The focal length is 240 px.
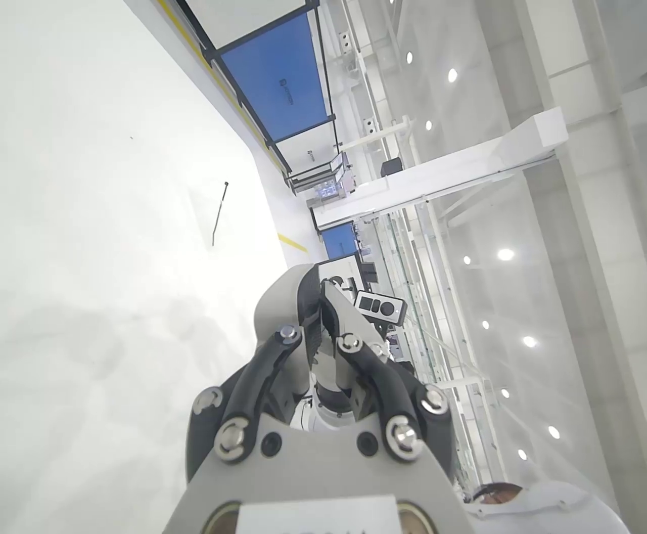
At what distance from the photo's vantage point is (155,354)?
207 mm

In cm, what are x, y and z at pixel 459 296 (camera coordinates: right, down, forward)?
(287.2, 27.4, 470.1)

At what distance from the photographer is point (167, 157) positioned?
0.972 ft

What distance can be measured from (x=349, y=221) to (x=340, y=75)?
2.54 meters

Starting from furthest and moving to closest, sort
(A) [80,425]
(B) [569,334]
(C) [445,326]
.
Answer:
1. (C) [445,326]
2. (B) [569,334]
3. (A) [80,425]

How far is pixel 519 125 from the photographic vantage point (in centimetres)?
272.3

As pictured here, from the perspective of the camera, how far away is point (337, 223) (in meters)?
4.79

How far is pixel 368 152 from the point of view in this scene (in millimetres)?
4510

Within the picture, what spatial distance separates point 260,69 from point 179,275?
8.180ft

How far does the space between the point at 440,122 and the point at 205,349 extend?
4.92 m

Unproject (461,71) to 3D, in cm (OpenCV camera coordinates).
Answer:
(199.0, -298.7, 314.0)

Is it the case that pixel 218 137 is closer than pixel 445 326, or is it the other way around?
pixel 218 137

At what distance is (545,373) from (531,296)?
1166 millimetres

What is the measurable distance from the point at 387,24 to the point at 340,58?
119.1cm

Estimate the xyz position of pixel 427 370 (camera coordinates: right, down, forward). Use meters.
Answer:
(2.484, 2.006, 5.252)

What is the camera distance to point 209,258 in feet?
1.07

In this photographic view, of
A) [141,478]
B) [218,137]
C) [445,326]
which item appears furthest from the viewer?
[445,326]

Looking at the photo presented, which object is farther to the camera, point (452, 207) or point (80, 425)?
point (452, 207)

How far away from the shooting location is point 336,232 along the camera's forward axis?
4.92 meters

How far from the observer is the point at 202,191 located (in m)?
0.36

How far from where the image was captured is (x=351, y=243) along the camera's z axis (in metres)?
4.91

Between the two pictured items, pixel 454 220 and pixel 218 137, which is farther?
pixel 454 220

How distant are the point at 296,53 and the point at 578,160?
3019mm
